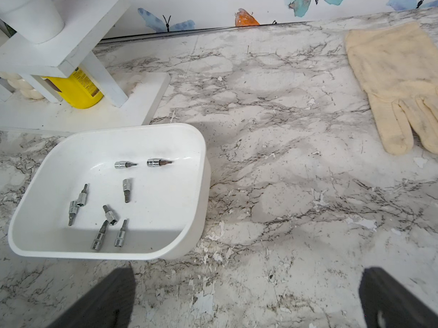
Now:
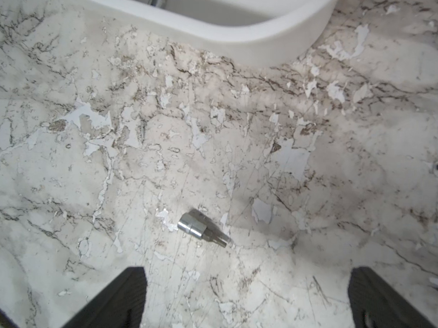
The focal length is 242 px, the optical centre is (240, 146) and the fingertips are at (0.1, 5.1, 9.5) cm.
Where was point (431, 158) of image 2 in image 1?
[266, 274]
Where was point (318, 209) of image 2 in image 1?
out of view
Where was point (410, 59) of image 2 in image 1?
[244, 230]
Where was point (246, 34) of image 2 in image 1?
[166, 249]
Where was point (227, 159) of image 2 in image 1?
[169, 319]
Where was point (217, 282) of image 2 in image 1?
out of view
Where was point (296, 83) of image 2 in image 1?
[198, 259]
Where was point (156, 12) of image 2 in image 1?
[122, 255]
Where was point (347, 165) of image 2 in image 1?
[232, 294]
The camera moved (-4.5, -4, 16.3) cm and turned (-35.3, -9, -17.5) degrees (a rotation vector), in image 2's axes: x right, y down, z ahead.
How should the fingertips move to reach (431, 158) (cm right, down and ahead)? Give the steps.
In image 1: (266, 274)
Lens distortion: small
Without the rotation = (266, 274) rotated by (35.3, 9, 17.5) degrees = (286, 124)
Disparity in x = 286 - 431 = -145 px
Pixels from centre = 286 - 240 = 46 px
Depth = (focal length · move right - pixels from centre · move ahead) / disparity = (242 · (-4.5) - 46 · 16.3) / (-145) = (-1089 - 749.8) / (-145) = -1838.8 / (-145) = 12.7 cm
Right of the camera = (x - centre x) · depth / focal length = (431 - 240) · 12.7 / 242 = 10.0 cm
Down from the camera = (y - centre y) · depth / focal length = (158 - 146) · 12.7 / 242 = 0.6 cm
Offset = (right, down, depth) - fingertips = (10.0, 0.6, 12.7) - (0.1, 5.1, 9.5) = (9.9, -4.5, 3.2) cm
Is that point where the fingertips would close? no
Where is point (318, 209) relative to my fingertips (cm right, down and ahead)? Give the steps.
In image 1: out of view, so can't triangulate
Depth by eye ≈ 14.5 cm
Right of the camera ≈ 4.6 cm
Down from the camera ≈ 3.5 cm
Offset = (right, down, depth) - fingertips = (4.6, 3.5, 14.5) - (0.1, 5.1, 9.5) = (4.5, -1.6, 5.0) cm
Is that point where the fingertips would close? no
